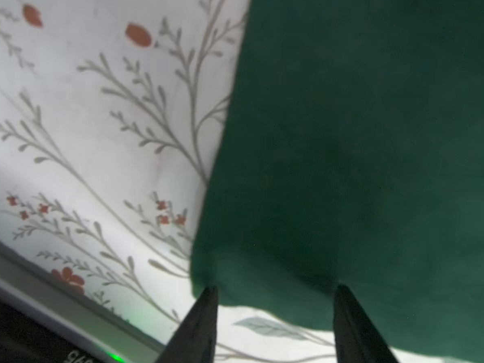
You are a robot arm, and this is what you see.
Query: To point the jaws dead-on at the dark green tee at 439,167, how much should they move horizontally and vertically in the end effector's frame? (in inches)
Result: 2.1 in right / 1.7 in up
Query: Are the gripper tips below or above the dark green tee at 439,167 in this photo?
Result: below
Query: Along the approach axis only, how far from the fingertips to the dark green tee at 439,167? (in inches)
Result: 0.5 in
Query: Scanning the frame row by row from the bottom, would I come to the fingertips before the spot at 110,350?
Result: no
